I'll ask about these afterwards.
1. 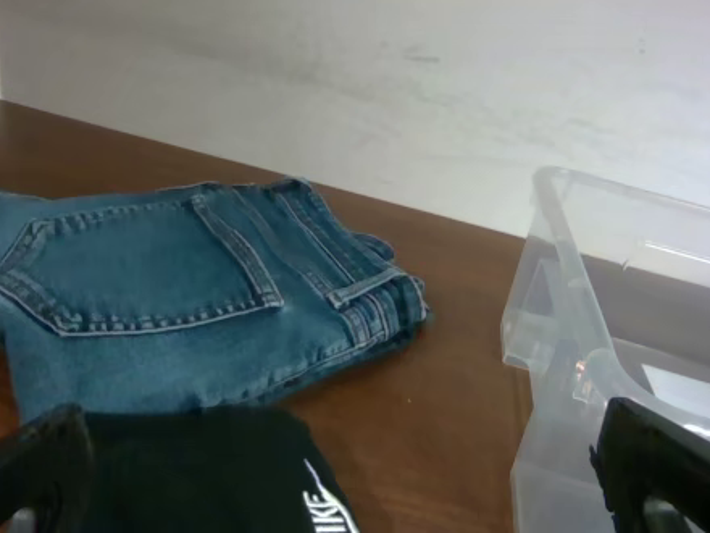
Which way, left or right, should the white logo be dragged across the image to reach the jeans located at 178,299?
left

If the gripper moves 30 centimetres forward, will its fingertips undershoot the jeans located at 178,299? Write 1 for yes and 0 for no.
0

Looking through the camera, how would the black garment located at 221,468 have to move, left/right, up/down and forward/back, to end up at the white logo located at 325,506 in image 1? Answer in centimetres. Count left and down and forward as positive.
[-4.9, 1.4, -0.7]

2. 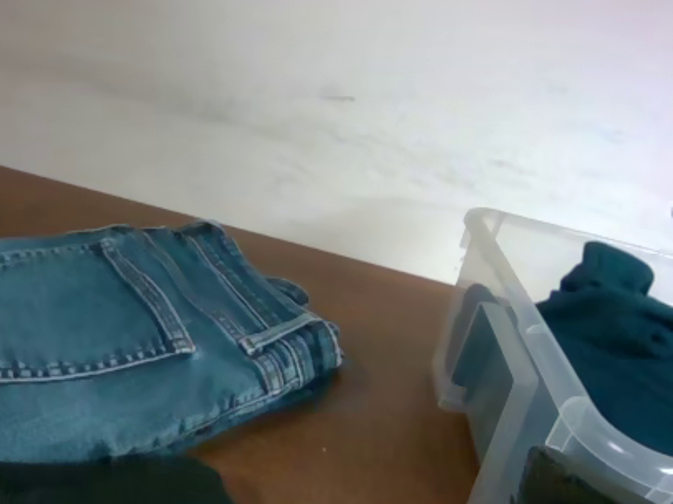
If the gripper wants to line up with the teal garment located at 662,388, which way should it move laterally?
right

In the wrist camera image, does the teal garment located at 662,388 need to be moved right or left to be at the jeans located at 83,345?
left

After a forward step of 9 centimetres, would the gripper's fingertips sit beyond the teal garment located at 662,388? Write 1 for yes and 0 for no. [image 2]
0

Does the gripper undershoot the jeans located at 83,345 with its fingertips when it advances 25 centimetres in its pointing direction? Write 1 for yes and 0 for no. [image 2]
0

